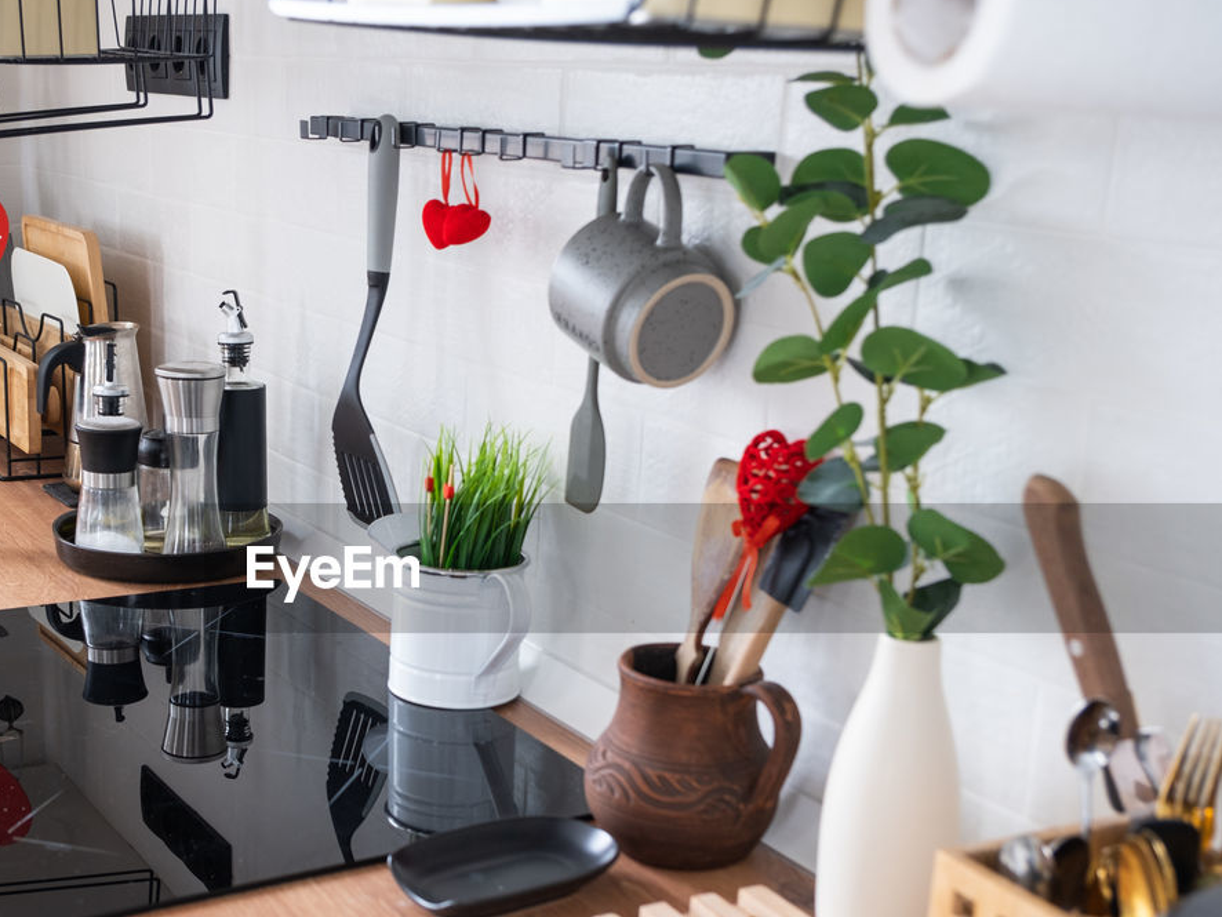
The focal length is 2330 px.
For my depth test, please say which of the white ceramic vase @ (x=888, y=804) and the black serving tray @ (x=157, y=563) is the farther object.
A. the white ceramic vase
B. the black serving tray

B. the black serving tray

Which one is deeper in the image, point (x=741, y=680) or point (x=491, y=639)?
A. point (x=491, y=639)
B. point (x=741, y=680)

A. point (x=491, y=639)

Estimate the camera's range to the gray silicone spatula @ (x=351, y=407).
A. 6 ft
B. 13 ft

A. 6 ft

i need the depth for point (x=650, y=337)
Give it in feet. A rough figure will do.

5 ft

From the camera, how far is point (x=490, y=555)?
A. 3 ft
B. 6 ft

B. 6 ft

